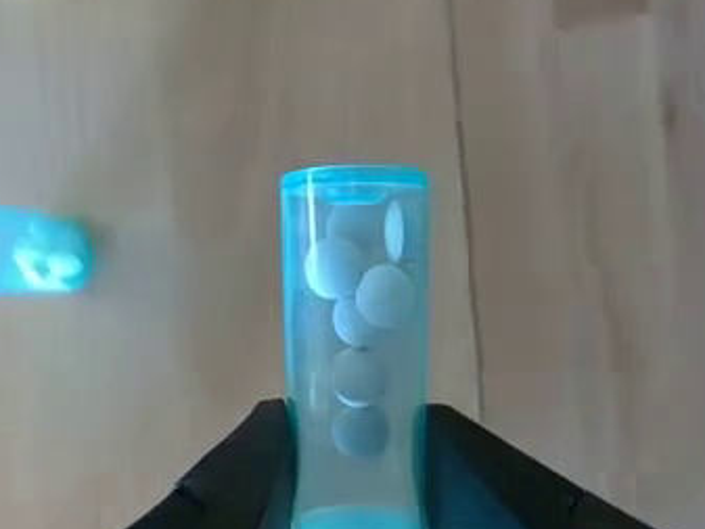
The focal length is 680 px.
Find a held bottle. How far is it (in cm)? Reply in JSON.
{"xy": [354, 440], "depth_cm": 9.4}
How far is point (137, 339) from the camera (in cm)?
19.3
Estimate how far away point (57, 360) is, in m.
0.202
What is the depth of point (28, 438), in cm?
20.6
